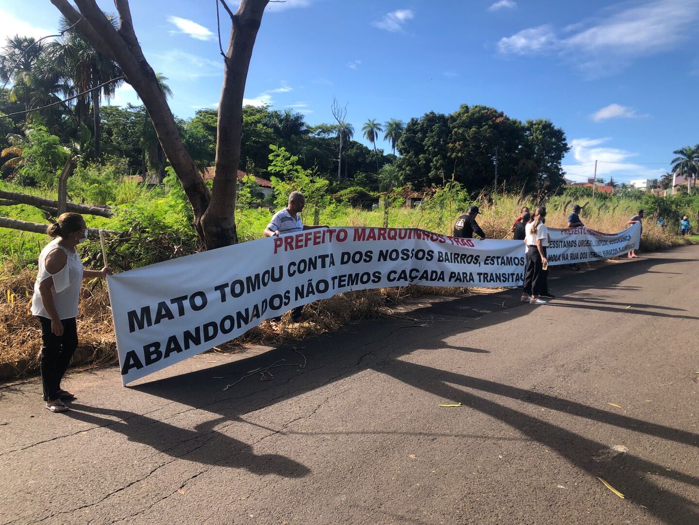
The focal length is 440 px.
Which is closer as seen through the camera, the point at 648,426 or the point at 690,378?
the point at 648,426

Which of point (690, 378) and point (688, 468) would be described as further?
point (690, 378)

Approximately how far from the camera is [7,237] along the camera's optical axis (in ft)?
25.3

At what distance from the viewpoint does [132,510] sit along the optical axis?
261cm

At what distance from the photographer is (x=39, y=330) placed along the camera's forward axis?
16.6 ft

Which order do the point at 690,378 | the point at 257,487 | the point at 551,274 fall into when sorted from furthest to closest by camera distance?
the point at 551,274 > the point at 690,378 > the point at 257,487

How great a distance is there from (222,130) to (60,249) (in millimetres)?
2696

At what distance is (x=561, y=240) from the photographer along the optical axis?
42.7ft

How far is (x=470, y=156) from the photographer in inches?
1379

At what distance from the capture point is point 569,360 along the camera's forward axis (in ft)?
17.5

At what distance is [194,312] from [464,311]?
16.2ft

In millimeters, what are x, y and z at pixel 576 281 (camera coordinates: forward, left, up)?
(11703, -6032, -509)

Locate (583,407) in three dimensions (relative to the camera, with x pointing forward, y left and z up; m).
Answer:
(4.07, -2.15, -1.33)

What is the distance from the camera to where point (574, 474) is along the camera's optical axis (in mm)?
3021

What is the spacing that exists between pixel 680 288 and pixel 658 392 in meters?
7.97

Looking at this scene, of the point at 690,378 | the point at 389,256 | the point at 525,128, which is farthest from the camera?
the point at 525,128

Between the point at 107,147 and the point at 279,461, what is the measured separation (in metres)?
50.7

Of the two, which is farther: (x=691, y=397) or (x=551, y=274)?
(x=551, y=274)

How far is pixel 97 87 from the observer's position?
589cm

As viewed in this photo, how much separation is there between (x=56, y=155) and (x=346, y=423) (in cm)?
1326

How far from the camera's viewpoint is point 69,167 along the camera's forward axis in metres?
6.21

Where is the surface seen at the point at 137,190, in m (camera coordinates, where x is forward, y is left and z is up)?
(13.56, 6.53, 2.22)

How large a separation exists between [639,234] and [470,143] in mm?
18121
